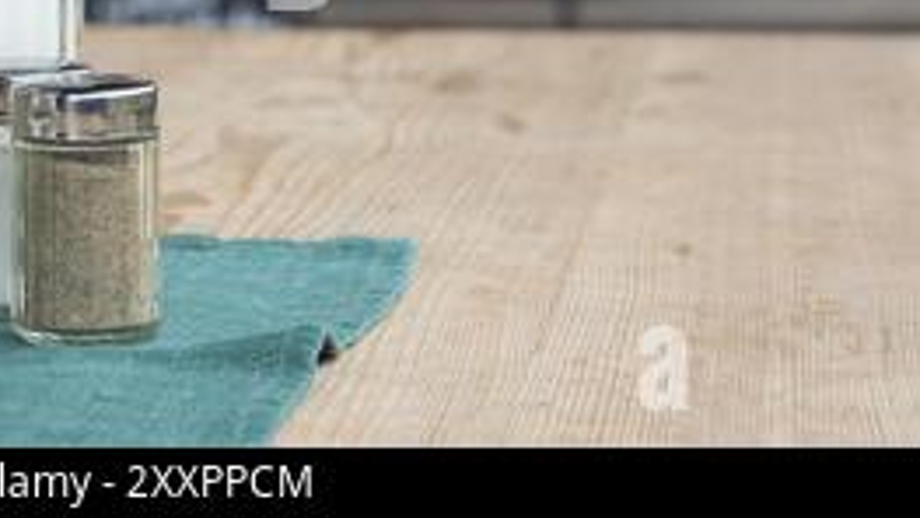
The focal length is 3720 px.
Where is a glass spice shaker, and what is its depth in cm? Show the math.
Location: (85, 211)
Edges: (85, 75), (85, 341)
Apparent size = 341 − 75 = 266 px
Physical size ≈ 7.1 cm
Distance = focal length × physical size / apparent size = 3720 × 7.1 / 266 = 99.3 cm
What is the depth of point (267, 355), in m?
0.974
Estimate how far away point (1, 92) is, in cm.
103.0
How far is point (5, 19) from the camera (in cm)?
109.6
